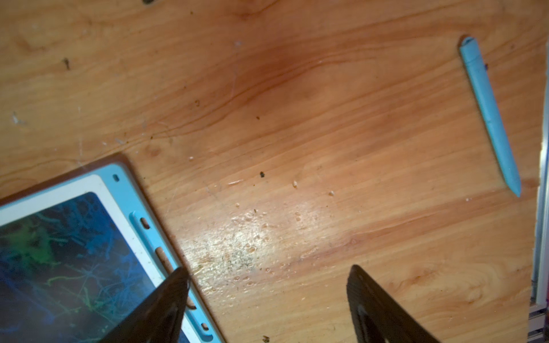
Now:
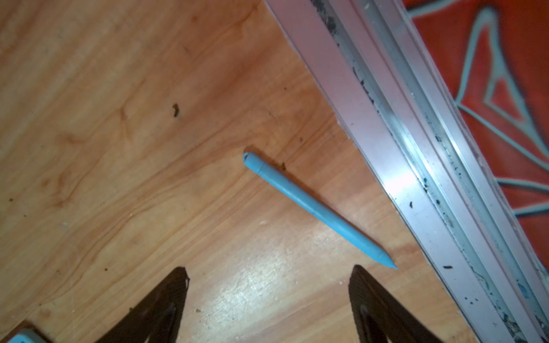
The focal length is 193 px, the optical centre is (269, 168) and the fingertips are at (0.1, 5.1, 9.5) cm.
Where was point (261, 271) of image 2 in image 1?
[410, 169]
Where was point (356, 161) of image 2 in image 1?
[538, 88]
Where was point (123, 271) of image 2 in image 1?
[276, 127]
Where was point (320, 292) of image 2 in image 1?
[447, 205]
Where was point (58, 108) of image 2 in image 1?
out of view
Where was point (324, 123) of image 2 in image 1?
[537, 39]
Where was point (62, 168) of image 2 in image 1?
out of view
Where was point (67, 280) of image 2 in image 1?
[203, 117]
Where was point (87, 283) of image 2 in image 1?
[226, 128]
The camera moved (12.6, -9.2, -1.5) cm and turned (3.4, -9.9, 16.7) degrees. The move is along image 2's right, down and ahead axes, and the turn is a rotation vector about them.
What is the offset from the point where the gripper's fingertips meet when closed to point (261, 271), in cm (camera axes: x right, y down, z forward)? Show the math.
Match in image 1: (410, 169)
Lens distortion: small
Without the rotation = (410, 169) rotated by (-3.4, 9.9, -16.7) degrees = (463, 129)
Disparity in x = 463 - 261 = 202 px
Pixels from centre = 463 - 269 = 194 px
Depth = (focal length * move right - pixels from centre * move ahead) / disparity = (193 * 12.6 - 194 * (-1.5)) / 202 = (2431.8 - (-291)) / 202 = 2722.8 / 202 = 13.5 cm
Right of the camera ≈ -0.6 cm
Down from the camera ≈ 6.8 cm
From the fingertips = (right, down, depth) - fingertips = (-0.6, 6.8, 13.5) - (0.1, 5.1, 9.5) = (-0.7, 1.7, 4.0) cm
Between the fingers? no
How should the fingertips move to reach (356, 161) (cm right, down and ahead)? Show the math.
Match in image 1: (538, 88)
Lens distortion: small
Without the rotation = (538, 88) rotated by (-3.4, 9.9, -16.7) degrees = (604, -19)
Disparity in x = 604 - 356 = 248 px
Pixels from centre = 604 - 269 = 335 px
Depth = (focal length * move right - pixels from centre * move ahead) / disparity = (193 * 12.6 - 335 * (-1.5)) / 248 = (2431.8 - (-502.5)) / 248 = 2934.3 / 248 = 11.8 cm
Right of the camera = (x - centre x) * depth / focal length = (356 - 269) * 11.8 / 193 = 5.3 cm
Down from the camera = (y - centre y) * depth / focal length = (161 - 168) * 11.8 / 193 = -0.4 cm
From the fingertips = (right, down, depth) - fingertips = (5.3, -0.4, 11.8) - (0.1, 5.1, 9.5) = (5.2, -5.5, 2.3) cm
Between the fingers? no
